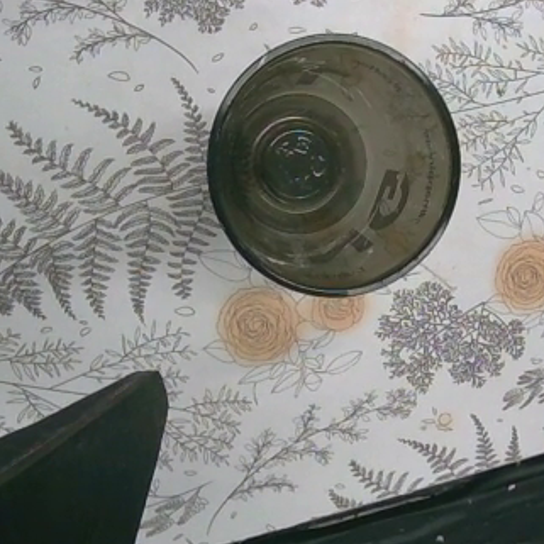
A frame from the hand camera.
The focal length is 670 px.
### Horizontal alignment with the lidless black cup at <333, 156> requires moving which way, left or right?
Left, as far as I can tell.

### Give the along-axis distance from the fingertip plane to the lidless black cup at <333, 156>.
0.178 metres or so.

